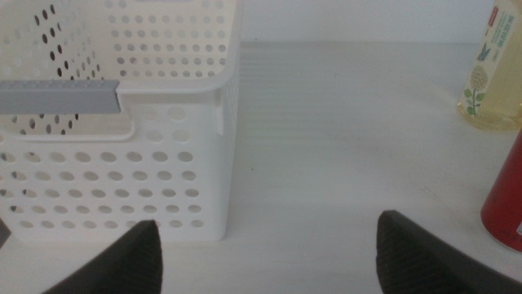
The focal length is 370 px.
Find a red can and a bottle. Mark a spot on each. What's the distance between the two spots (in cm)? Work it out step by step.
Red can: at (501, 213), depth ~ 27.5 cm
Bottle: at (490, 102), depth ~ 38.8 cm
Difference across the image ~ 11.4 cm
Depth difference = 38.8 - 27.5 = 11.3 cm
Distance = sqrt(difference across the image**2 + depth difference**2) = sqrt(11.4**2 + 11.3**2) = 16.1 cm
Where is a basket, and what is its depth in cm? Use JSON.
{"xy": [124, 64], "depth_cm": 44.1}
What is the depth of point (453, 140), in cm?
39.1
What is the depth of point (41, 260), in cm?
27.5
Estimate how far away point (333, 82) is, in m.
0.51
